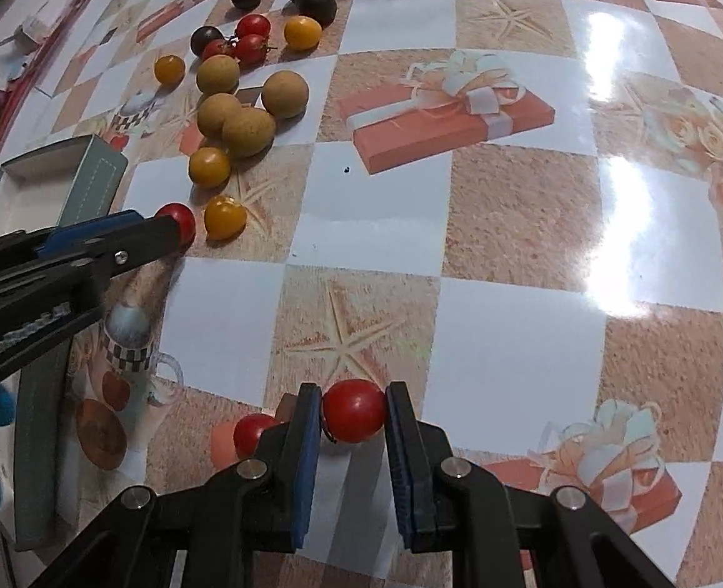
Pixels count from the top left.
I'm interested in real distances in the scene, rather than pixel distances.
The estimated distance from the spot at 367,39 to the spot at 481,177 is 11 centimetres.
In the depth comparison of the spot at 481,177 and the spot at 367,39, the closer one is the spot at 481,177.
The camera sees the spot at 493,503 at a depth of 6 centimetres.
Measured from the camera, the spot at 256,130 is 17 centimetres away.
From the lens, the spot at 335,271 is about 16 centimetres away.
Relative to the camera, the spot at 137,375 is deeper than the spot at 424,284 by 3 centimetres.
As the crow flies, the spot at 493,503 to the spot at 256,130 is 18 centimetres.
